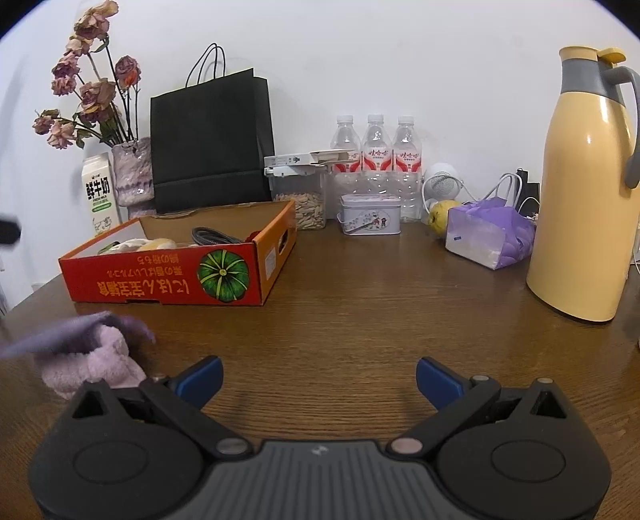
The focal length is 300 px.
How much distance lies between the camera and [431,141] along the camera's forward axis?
0.559 m

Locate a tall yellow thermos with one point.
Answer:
[584,187]

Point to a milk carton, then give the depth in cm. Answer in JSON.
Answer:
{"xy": [98, 192], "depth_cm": 51.5}

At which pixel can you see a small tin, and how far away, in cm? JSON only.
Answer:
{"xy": [369, 216], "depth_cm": 51.1}

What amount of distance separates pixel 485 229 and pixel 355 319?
24.1cm

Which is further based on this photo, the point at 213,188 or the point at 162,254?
the point at 213,188

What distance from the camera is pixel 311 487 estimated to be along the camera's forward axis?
4.4cm

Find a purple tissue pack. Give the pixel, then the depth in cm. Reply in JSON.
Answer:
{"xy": [487, 236], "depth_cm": 36.6}

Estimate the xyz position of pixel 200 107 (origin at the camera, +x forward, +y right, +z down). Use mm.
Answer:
(470, -238, -357)

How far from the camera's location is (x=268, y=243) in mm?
324

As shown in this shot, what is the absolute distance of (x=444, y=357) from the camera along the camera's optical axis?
224mm

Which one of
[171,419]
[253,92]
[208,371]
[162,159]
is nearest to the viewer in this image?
[171,419]

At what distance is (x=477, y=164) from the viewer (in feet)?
1.858

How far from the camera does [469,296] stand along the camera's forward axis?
311 millimetres

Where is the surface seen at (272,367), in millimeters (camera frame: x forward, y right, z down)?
(228, -39, 62)

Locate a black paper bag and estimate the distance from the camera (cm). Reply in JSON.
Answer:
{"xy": [208, 144], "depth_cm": 50.3}

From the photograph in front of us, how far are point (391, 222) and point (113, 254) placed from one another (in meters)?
0.446

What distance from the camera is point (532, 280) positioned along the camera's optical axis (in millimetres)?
303

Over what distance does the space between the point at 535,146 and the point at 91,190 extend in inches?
41.37

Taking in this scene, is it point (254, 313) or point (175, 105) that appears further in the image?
point (175, 105)

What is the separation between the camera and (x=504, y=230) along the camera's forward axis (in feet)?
1.153

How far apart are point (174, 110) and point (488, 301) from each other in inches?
25.46

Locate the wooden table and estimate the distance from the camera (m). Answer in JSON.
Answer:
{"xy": [360, 320], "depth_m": 0.282}
